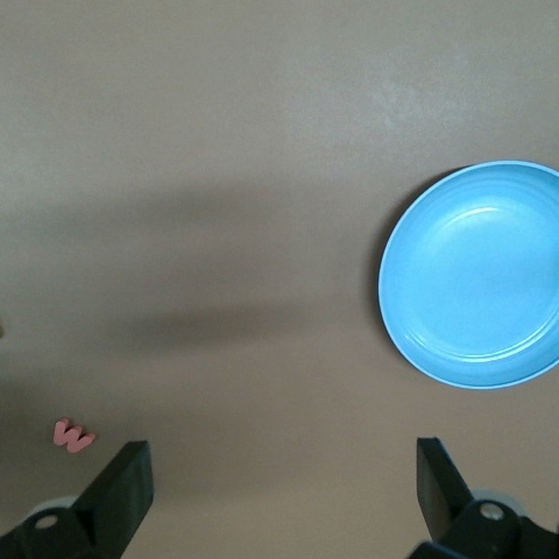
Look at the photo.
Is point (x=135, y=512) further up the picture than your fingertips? No
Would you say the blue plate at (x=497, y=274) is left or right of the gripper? Right
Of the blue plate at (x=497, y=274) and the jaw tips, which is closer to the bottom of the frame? The jaw tips
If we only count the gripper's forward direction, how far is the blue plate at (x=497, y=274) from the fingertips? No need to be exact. 23 centimeters
